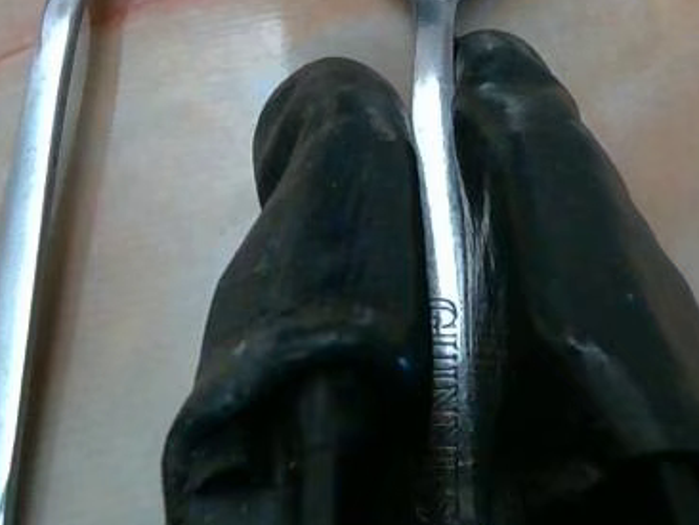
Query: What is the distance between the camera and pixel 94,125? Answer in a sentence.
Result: By my estimate, pixel 94,125 is 10.5 cm from the camera.
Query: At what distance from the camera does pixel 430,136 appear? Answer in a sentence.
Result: The distance between the lens and pixel 430,136 is 9.4 cm.
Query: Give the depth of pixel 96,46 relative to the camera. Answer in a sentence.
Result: Measured from the camera, pixel 96,46 is 10.9 cm away.
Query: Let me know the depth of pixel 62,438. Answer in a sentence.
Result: The camera sees pixel 62,438 at a depth of 8.8 cm.
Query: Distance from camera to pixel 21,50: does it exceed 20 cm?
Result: no
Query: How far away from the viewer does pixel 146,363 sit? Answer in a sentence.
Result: The estimated depth of pixel 146,363 from the camera is 9.1 cm.
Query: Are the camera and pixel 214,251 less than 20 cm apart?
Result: yes
